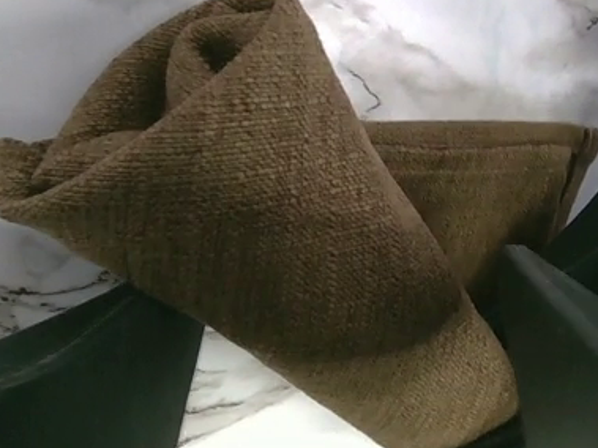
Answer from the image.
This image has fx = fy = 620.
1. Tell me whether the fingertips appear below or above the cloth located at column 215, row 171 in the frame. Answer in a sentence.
The fingertips appear below the cloth located at column 215, row 171 in the frame.
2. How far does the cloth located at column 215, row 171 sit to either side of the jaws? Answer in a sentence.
The side-to-side move that centers the gripper on the cloth located at column 215, row 171 is 2.1 cm left.
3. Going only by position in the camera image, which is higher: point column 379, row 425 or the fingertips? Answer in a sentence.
In the camera image, the fingertips appear higher than point column 379, row 425.
